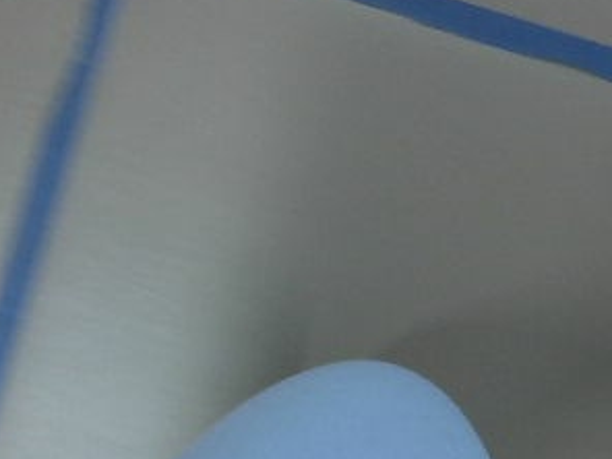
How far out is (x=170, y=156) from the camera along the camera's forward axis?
29.3 cm

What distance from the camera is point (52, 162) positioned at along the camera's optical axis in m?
0.30

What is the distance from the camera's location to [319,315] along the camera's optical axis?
0.939 ft

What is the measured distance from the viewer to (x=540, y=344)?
27.8 centimetres

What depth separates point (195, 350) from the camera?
0.29 m

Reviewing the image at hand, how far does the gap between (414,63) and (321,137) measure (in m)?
0.04

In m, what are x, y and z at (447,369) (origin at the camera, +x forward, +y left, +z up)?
(0.281, -0.042, -0.041)

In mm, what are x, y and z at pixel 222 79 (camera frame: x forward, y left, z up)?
(292, 23, 43)

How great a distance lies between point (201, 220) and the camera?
0.956ft

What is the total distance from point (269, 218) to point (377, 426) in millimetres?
128

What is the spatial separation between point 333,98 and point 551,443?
121 millimetres

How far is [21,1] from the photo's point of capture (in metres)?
0.30

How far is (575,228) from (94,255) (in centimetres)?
14.2

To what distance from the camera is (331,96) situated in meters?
0.29

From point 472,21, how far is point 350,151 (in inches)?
2.05

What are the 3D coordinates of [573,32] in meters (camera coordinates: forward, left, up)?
(0.281, -0.078, 0.058)

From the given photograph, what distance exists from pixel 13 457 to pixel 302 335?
0.09 m

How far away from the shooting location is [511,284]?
0.919 feet
